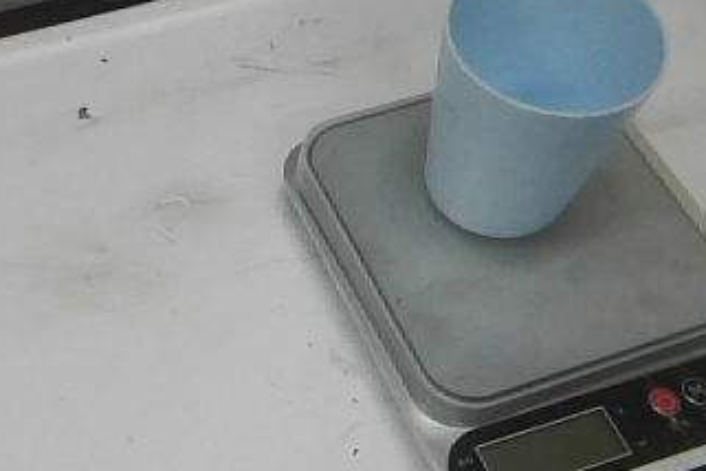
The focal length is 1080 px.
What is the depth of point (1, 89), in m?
0.51
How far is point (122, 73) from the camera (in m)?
0.52
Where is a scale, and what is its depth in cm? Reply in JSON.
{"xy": [583, 379], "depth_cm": 40.4}
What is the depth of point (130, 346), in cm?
43.9
